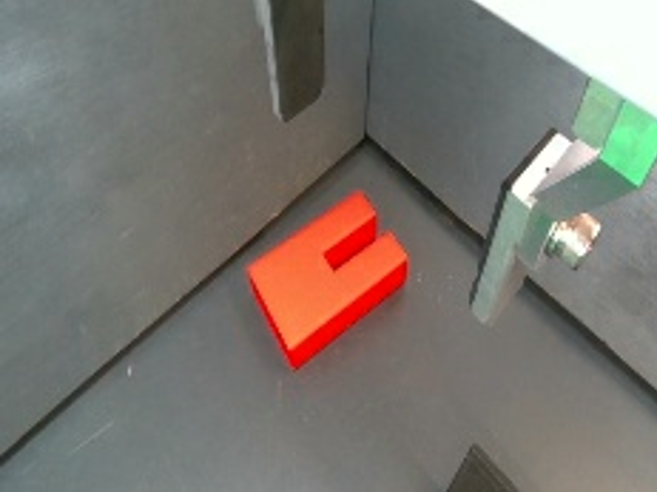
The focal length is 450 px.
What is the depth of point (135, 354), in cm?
31.8
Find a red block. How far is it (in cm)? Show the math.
Pixel: (317, 282)
Opposite edges: (267, 321), (387, 234)
Size in the image = sqrt((387 - 267)^2 + (321 - 234)^2) = 148 px
Physical size ≈ 10.0 cm
Distance = focal length * physical size / size in the image = 450 * 10.0 / 148 = 30.4 cm
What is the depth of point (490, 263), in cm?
12.1
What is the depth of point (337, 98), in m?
0.389
